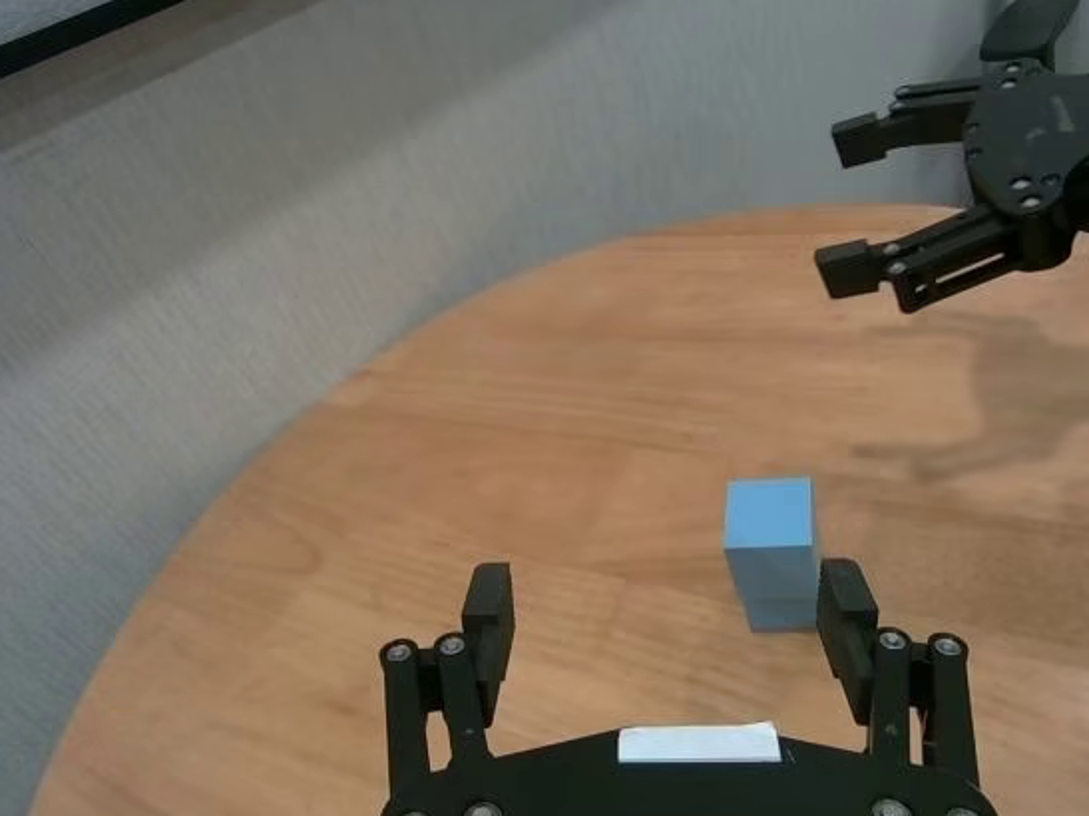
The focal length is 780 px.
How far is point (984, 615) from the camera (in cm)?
28.3
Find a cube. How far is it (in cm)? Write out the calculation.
Pixel: (769, 530)
Edges: (727, 554), (817, 554)
Size in the image = 817 − 727 = 90 px
Actual size ≈ 3.0 cm
Depth = focal length × actual size / size in the image = 780 × 3.0 / 90 = 26.0 cm
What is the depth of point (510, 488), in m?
0.40
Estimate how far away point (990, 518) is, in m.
0.31
